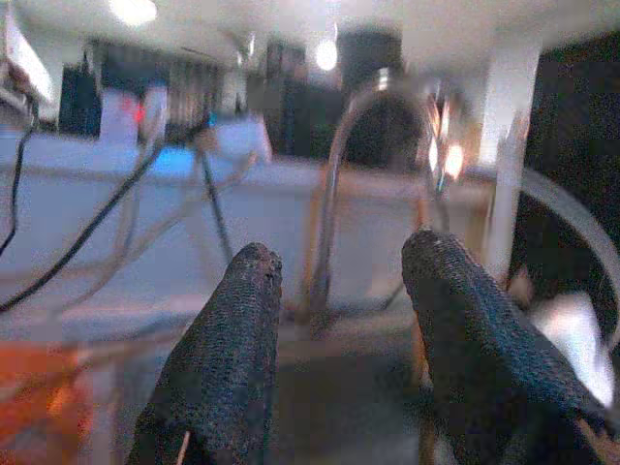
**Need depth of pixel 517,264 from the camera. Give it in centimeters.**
58.2 centimeters

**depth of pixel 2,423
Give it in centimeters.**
23.9 centimeters

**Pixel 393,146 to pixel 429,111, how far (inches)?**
10.8 inches

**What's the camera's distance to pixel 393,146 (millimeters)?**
633 millimeters

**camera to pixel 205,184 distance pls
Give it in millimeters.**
474 millimeters

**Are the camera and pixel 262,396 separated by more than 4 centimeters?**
yes

